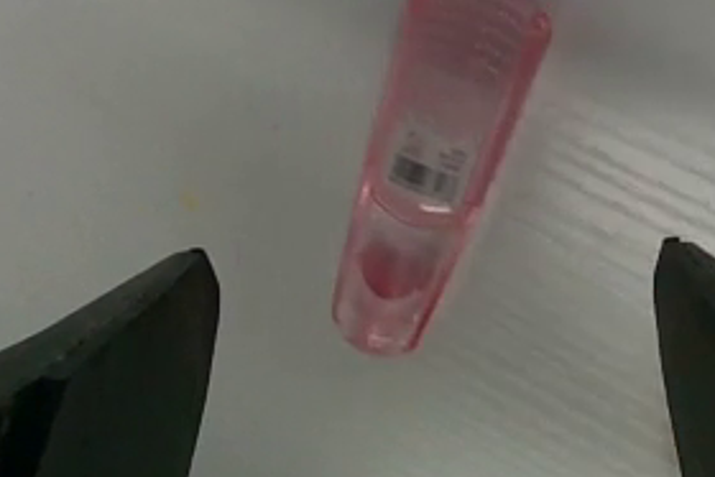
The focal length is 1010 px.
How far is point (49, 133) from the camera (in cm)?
22.9
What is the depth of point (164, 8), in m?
0.211
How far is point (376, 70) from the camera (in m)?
0.205
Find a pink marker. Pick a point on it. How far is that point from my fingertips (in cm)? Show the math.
Where the fingertips would meet: at (434, 268), depth ≈ 14.9 cm
Pink marker: at (473, 39), depth ≈ 18.6 cm
Ahead = object depth - fingertip depth = 18.6 - 14.9 = 3.7 cm
Right of the fingertips ≈ 0.6 cm
Down from the fingertips ≈ -3.7 cm
Straight-line distance = √(ahead² + right² + down²) = √(3.7² + 0.6² + (-3.7)²) = 5.3 cm
